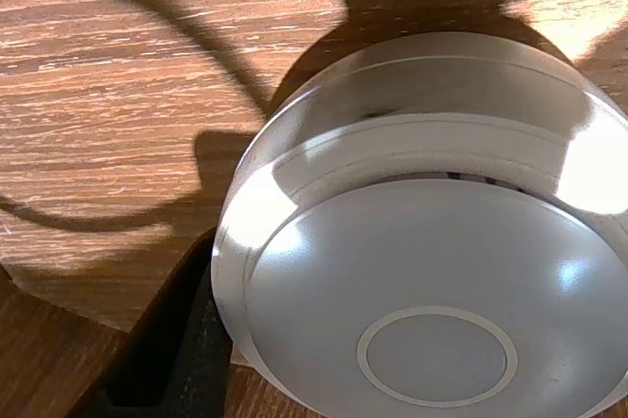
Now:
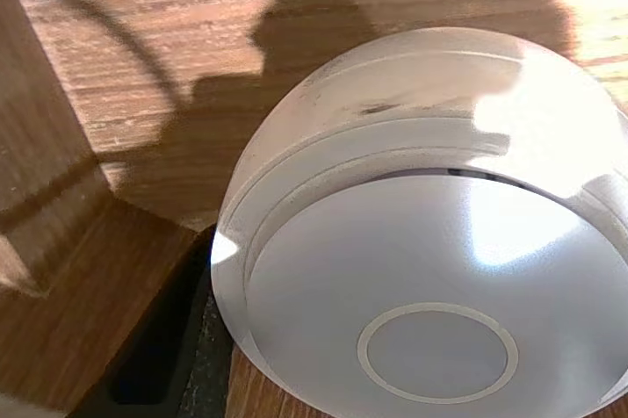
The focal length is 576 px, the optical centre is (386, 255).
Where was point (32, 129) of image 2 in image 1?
out of view
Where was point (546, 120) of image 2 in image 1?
moved
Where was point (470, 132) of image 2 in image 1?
moved
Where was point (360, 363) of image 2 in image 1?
moved
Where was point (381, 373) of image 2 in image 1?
moved
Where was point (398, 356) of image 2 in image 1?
moved
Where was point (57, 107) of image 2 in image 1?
out of view
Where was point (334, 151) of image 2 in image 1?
moved
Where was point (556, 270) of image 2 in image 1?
moved
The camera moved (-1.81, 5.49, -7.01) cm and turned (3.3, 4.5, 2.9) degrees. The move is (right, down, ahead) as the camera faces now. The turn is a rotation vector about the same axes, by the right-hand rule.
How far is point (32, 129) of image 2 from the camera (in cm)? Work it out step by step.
Match in image 1: out of view, so can't triangulate
Estimated depth ≈ 20.3 cm
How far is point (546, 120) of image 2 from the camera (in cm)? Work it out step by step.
Match in image 1: it moved, so can't triangulate
Estimated depth ≈ 8.9 cm
